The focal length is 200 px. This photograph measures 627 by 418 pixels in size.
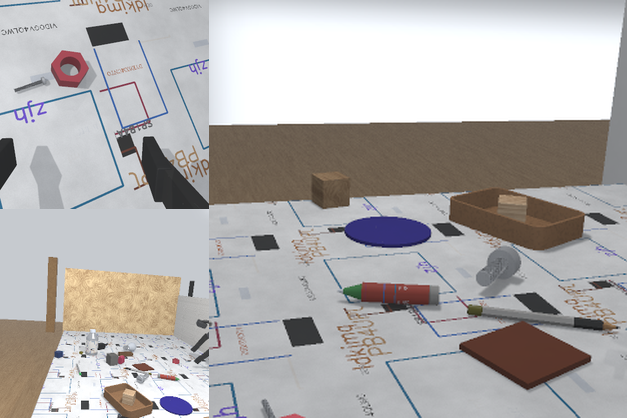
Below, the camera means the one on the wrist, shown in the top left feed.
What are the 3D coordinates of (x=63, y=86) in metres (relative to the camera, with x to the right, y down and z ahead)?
(-0.043, -0.018, 0.210)

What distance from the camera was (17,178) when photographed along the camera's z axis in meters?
0.178

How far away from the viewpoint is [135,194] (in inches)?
7.99

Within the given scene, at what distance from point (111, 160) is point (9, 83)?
0.126m

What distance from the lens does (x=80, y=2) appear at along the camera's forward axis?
242 mm

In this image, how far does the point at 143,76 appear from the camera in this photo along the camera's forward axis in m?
0.240

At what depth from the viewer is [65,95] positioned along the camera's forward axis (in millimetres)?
208

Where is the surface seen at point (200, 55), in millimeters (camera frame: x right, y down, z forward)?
(130, -66, 273)

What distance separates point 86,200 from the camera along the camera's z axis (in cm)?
18.9

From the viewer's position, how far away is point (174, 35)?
270mm

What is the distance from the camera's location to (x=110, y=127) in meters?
0.213

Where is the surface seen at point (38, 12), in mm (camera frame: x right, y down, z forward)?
(-73, -102, 224)

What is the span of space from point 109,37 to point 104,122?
4.06 inches

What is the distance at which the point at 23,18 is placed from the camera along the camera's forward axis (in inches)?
8.55

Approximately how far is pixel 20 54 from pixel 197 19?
24.4 cm

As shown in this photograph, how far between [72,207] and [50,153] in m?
0.053

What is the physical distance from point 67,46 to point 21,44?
0.047m
